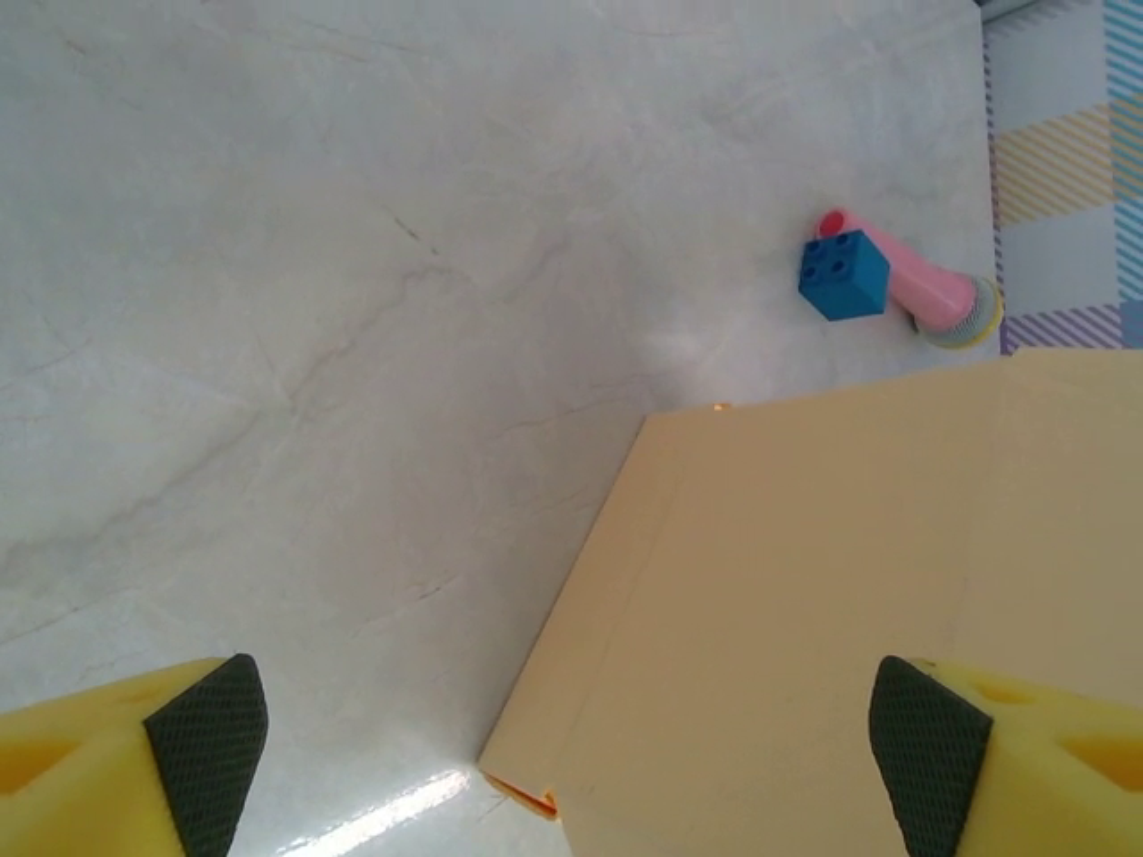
Prompt: For someone behind the camera facing the same way, is the paper box at x=951, y=513 on their left-hand side?
Response: no

Prompt: To slide the paper box at x=951, y=513 away from the centre of the photo, which side of it should you push on, left or right?
Response: left

